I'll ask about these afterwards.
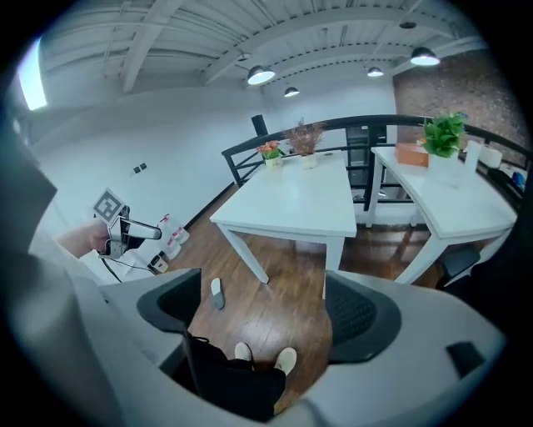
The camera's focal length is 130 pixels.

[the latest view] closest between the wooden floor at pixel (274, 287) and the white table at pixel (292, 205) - The white table.
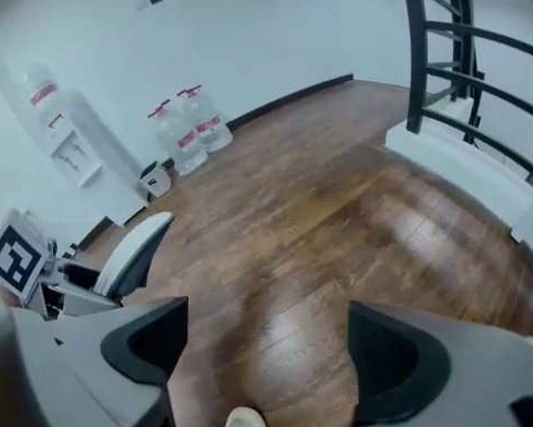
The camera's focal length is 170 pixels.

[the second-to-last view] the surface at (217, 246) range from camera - 1.713 metres.
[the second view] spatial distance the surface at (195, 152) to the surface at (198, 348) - 1.333 metres.
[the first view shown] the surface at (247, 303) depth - 0.956 metres.
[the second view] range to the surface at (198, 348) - 0.418 metres.
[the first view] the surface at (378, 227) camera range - 1.107 metres.
